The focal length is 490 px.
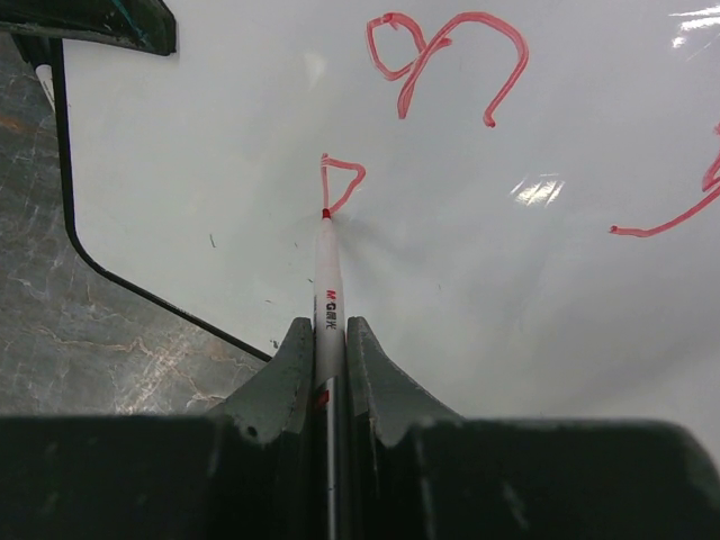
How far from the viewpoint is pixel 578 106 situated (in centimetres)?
14.1

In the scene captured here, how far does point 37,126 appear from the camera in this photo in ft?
0.958

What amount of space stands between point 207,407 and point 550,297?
196 mm

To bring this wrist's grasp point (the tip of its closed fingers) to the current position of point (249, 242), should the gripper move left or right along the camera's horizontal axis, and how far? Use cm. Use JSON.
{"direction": "left", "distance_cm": 4.1}

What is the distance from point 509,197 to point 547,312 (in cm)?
4.9

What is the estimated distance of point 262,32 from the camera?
15.7cm

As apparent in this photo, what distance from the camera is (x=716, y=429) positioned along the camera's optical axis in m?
0.190

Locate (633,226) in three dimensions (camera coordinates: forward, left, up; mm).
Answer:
(155, -86, 14)

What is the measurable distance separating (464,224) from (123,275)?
18.0 centimetres

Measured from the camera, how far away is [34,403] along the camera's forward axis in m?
0.271

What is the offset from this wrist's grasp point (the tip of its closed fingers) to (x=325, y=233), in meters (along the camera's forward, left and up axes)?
(0.030, 0.005, 0.031)

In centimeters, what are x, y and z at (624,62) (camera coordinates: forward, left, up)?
(13.1, -7.0, 5.5)

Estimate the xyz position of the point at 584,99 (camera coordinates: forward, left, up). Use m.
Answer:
(0.139, -0.063, 0.048)

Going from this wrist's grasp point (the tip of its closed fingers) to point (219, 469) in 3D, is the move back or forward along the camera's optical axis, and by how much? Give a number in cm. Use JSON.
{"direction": "back", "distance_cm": 11.0}

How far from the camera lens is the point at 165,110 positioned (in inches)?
7.31

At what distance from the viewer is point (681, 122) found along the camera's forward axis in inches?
5.33

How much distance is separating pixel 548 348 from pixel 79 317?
254 millimetres

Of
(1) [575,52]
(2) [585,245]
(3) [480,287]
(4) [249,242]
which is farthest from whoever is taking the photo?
(4) [249,242]

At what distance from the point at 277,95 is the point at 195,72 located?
33 millimetres

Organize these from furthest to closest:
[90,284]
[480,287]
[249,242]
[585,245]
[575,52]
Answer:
[90,284], [249,242], [480,287], [585,245], [575,52]

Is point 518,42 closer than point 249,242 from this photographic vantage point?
Yes

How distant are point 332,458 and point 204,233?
0.148 meters

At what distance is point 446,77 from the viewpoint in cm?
14.7

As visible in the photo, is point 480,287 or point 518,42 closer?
point 518,42

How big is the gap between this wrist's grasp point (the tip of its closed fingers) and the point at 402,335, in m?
0.071

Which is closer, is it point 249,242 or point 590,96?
point 590,96

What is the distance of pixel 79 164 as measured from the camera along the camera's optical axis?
8.47 inches
